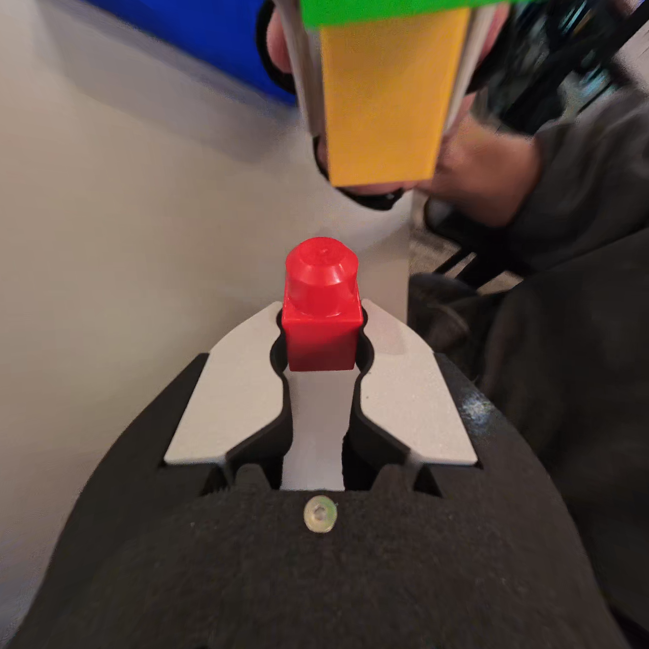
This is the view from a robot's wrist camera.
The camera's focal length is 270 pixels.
**Question:** Looking at this photo, what's the depth of point (181, 268)? [cm] Number only.
**Answer:** 20.3

**Question:** Looking at this photo, what's the depth of point (338, 115)? [cm] Number only.
**Answer:** 6.9

**Question:** Looking at this photo, what's the depth of point (530, 573)? [cm] Number only.
**Answer:** 4.2

**Question:** Looking at this photo, what's the depth of point (316, 91)? [cm] Number only.
**Answer:** 10.8

**Question:** Looking at this photo, what's the depth of point (478, 213)? [cm] Number only.
**Answer:** 36.0

**Question:** Looking at this photo, what's the depth of point (458, 254)? [cm] Number only.
**Answer:** 76.6

**Question:** Estimate the distance between the camera and point (37, 170). [cm] Number only.
**Answer:** 19.3

